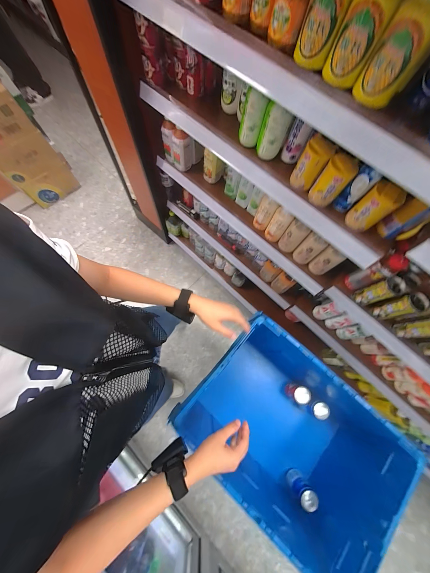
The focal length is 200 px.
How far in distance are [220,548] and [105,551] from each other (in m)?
1.16

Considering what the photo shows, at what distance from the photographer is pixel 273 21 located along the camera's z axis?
34.0 cm

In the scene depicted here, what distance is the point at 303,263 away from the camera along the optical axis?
732 mm

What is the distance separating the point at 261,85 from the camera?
0.39 m

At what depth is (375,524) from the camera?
0.52 meters

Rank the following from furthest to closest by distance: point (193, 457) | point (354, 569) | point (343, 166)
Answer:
point (354, 569) > point (343, 166) > point (193, 457)

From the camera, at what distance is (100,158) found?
1.71 metres

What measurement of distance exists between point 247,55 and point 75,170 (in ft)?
6.14

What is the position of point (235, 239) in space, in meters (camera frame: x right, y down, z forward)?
(0.103, -0.233, 0.994)

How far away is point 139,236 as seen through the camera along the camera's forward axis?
149.9cm

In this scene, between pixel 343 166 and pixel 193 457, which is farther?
pixel 343 166

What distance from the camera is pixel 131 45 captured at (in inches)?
22.42

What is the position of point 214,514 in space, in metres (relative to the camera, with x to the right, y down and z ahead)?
(-0.002, 1.161, 1.013)

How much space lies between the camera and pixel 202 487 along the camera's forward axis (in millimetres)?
1067

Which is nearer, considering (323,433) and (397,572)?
(323,433)

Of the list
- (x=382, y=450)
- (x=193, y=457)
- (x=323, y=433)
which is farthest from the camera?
(x=323, y=433)

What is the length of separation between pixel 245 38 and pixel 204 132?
0.778ft

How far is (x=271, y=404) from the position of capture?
86.5cm

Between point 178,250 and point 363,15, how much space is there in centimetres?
129.0

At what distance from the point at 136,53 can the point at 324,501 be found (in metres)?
1.49

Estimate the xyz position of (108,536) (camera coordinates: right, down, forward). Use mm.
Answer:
(-149, 349, 278)

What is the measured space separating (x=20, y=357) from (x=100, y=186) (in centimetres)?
188.3

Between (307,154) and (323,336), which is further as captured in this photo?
(323,336)
